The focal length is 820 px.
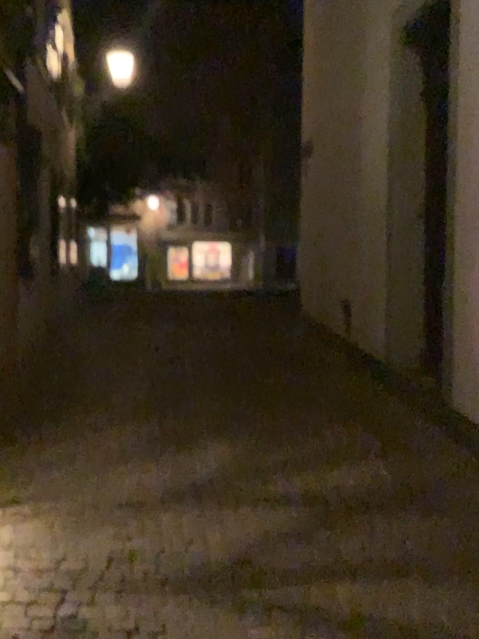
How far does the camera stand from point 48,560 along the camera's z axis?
128 inches

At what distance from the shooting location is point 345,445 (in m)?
4.84

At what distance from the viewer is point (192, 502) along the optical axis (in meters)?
3.95

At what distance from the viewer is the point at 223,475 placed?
4.33m

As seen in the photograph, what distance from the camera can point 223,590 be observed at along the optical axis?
3072 millimetres

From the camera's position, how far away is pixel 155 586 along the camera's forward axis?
3083 mm

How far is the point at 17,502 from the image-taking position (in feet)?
12.6

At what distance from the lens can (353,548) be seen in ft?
11.3
